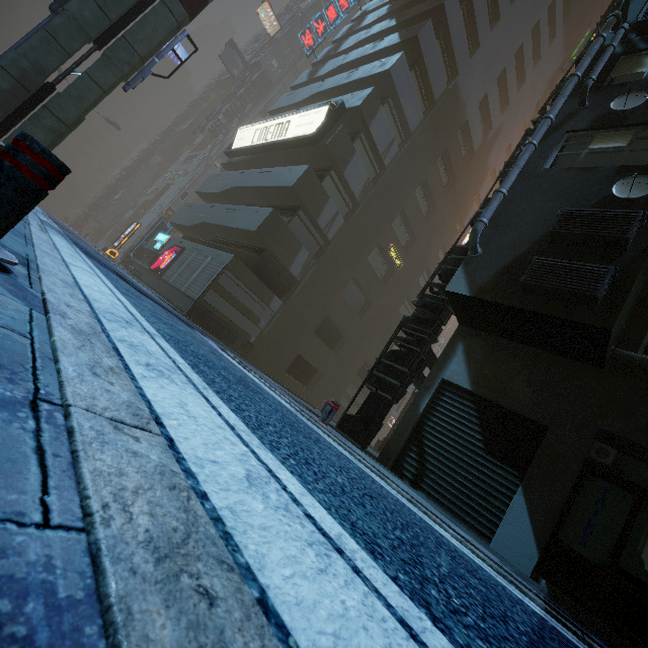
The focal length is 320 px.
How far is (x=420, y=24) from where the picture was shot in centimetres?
1888

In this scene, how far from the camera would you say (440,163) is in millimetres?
24188

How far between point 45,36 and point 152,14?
3554 millimetres

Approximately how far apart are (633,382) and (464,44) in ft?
81.1

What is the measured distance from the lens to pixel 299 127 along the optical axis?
18562 millimetres

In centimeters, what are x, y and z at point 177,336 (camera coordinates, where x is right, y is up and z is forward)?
(-192, -17, 426)

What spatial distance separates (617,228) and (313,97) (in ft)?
73.6

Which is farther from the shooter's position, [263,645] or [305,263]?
[305,263]

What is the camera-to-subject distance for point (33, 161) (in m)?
1.55

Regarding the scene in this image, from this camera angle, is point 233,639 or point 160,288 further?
point 160,288

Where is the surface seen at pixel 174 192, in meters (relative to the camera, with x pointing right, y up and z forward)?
(-17.52, 15.38, 38.00)

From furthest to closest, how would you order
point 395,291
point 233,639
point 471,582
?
point 395,291 > point 471,582 > point 233,639

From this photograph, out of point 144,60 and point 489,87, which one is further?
point 489,87

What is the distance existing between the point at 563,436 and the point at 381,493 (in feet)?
15.9

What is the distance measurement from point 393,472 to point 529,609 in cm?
479

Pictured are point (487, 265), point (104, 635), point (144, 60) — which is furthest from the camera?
point (144, 60)

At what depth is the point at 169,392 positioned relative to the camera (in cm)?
162

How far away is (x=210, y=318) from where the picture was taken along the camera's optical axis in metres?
15.0

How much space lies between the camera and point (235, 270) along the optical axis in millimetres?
15250

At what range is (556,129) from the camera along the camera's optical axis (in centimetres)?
833

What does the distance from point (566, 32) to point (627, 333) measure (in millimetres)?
39121

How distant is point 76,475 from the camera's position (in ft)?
2.03

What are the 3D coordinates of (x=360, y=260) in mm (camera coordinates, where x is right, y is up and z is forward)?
(2358, 4037, 20672)
